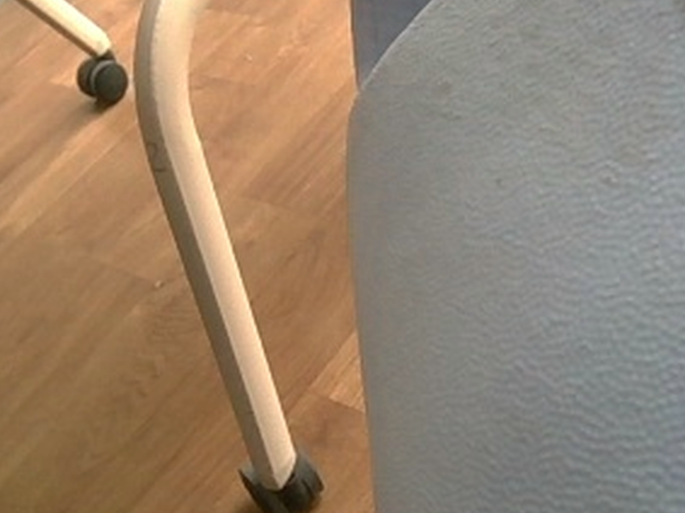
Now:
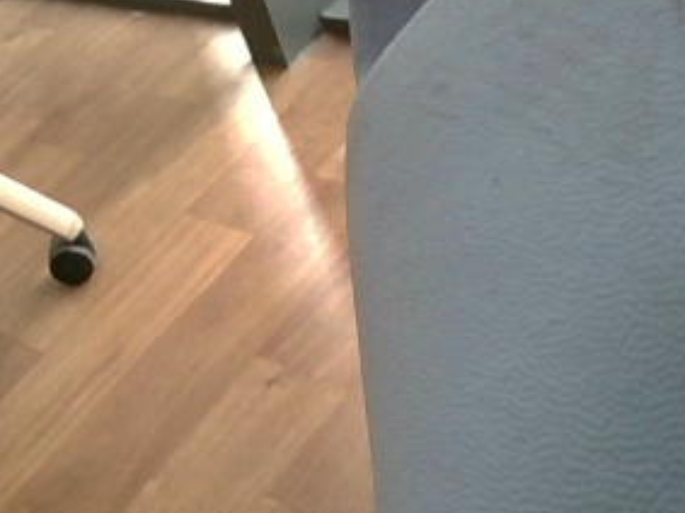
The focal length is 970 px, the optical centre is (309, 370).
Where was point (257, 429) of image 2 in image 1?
hidden
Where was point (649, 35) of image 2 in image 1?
on the gripper
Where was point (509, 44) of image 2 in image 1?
on the gripper
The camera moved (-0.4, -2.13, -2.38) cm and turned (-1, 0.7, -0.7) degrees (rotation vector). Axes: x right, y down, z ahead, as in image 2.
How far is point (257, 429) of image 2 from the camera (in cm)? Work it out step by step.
Match in image 1: hidden, so can't triangulate
Estimated depth ≈ 81.8 cm
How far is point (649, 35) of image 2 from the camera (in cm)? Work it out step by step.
Match in image 1: it moves with the camera, so can't triangulate
Estimated depth ≈ 7.1 cm
